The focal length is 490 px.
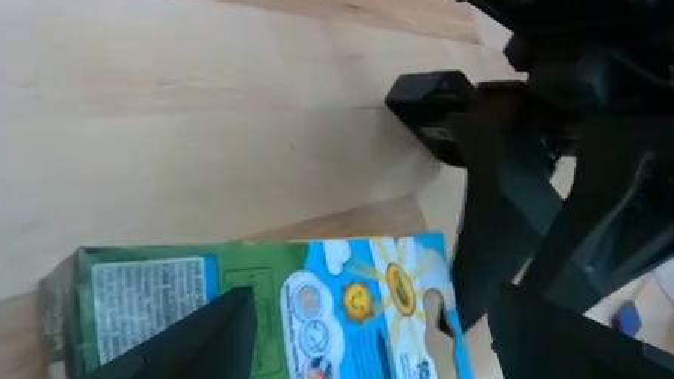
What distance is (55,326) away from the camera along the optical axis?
107mm

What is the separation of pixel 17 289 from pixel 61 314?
1.4 centimetres

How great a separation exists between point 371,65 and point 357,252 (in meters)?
0.134

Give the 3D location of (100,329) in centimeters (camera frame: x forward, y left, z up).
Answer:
(9.0, 4.5, -2.7)

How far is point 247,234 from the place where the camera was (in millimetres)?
157

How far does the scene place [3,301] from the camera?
10.5cm

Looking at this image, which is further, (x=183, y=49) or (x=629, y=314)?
(x=629, y=314)

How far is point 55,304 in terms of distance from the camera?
10.8cm

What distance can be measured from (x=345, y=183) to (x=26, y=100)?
114 millimetres

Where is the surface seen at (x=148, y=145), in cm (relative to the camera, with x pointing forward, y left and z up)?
(14.4, 5.6, 1.3)

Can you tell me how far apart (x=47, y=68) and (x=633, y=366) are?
0.146 m

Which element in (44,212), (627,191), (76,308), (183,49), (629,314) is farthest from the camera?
(629,314)

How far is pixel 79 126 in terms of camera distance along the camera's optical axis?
0.131m

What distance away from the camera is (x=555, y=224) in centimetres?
14.9

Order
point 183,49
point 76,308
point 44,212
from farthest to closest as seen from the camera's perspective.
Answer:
point 183,49 > point 44,212 > point 76,308

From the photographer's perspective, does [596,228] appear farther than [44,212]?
Yes

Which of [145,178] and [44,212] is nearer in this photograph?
[44,212]

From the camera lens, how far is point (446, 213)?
246 mm

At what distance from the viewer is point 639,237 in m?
0.154

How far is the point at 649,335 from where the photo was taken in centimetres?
40.4

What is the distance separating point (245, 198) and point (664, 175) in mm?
126

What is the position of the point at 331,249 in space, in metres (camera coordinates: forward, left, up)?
(0.127, 0.001, -0.016)

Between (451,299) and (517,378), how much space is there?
66 mm
